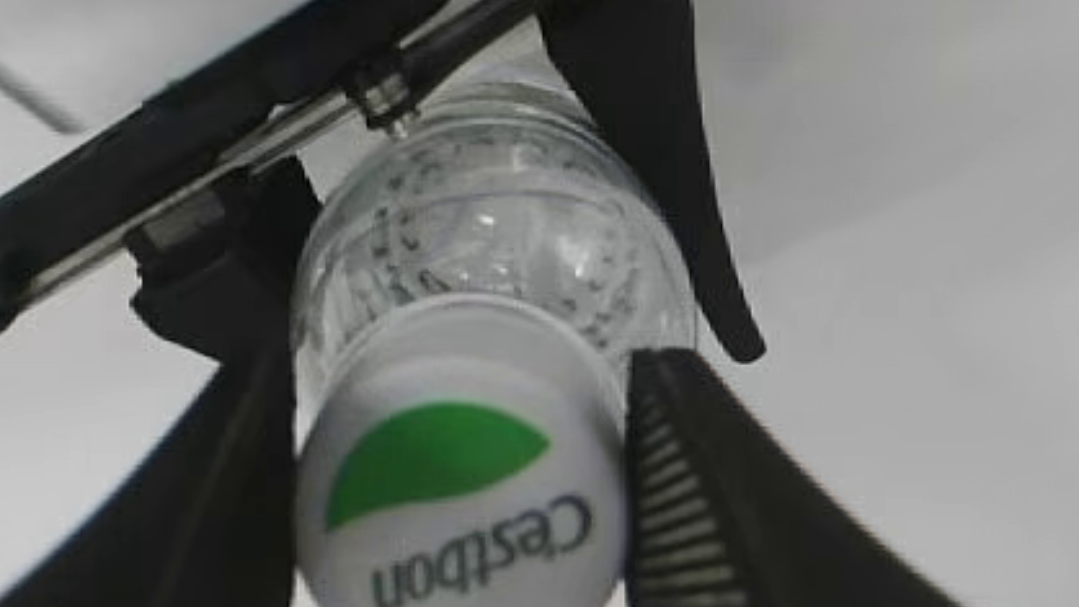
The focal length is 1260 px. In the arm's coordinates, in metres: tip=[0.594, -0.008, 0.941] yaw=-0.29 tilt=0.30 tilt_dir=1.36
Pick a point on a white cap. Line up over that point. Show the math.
White cap: at (463, 504)
Spot straight below the gripper: (466, 445)
Error right in the picture ≈ 0.000 m
Error up in the picture ≈ 0.000 m
Picture right, in the arm's axes = (cos(yaw), sin(yaw)) = (cos(-0.29), sin(-0.29)) = (0.958, -0.286)
Picture up, in the arm's axes = (-sin(yaw), cos(yaw)) = (0.286, 0.958)
Move = error right · picture right + error up · picture up = 0.000 · (0.958, -0.286) + 0.000 · (0.286, 0.958) = (0.000, 0.000) m
Goal = tip + move = (0.594, -0.008) + (0.000, 0.000) = (0.594, -0.008) m
Distance to move = √(0.000² + 0.000²) = 0.000 m
Already lined up (within 0.02 m)? 0.000 < 0.02, so yes
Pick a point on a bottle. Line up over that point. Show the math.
Bottle: at (491, 264)
Spot straight below the gripper: (466, 445)
Error right in the picture ≈ 0.003 m
Error up in the picture ≈ 0.009 m
Picture right, in the arm's axes = (cos(yaw), sin(yaw)) = (cos(-0.29), sin(-0.29)) = (0.958, -0.286)
Picture up, in the arm's axes = (-sin(yaw), cos(yaw)) = (0.286, 0.958)
Move = error right · picture right + error up · picture up = 0.003 · (0.958, -0.286) + 0.009 · (0.286, 0.958) = (0.005, 0.008) m
Goal = tip + move = (0.594, -0.008) + (0.005, 0.008) = (0.599, 0.000) m
Distance to move = √(0.005² + 0.008²) = 0.009 m
Already lined up (within 0.02 m)? 0.009 < 0.02, so yes
